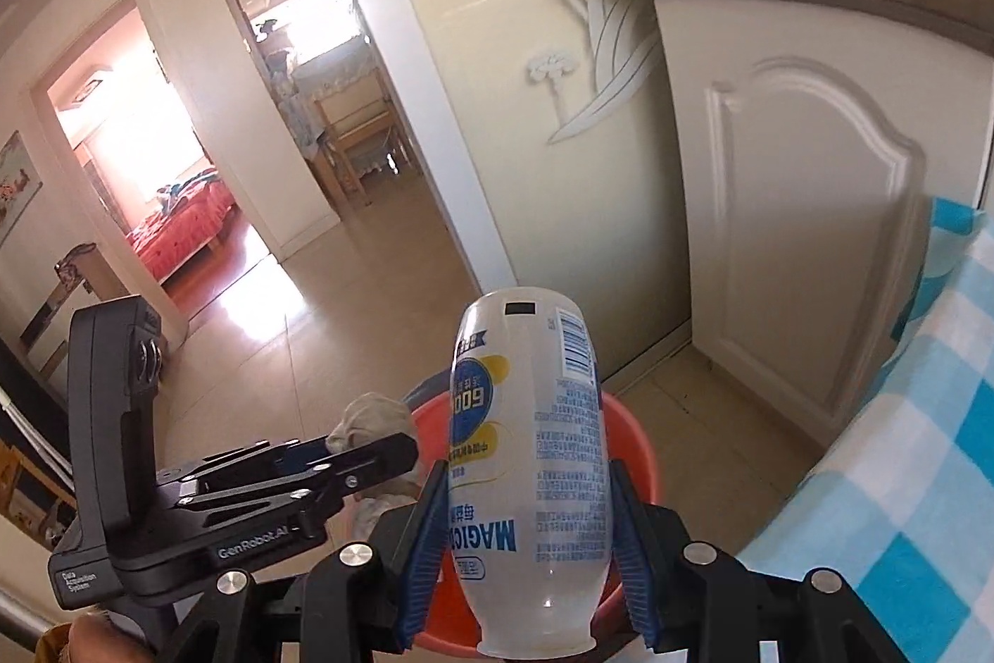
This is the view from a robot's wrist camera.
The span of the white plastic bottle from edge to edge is 1.4 inches.
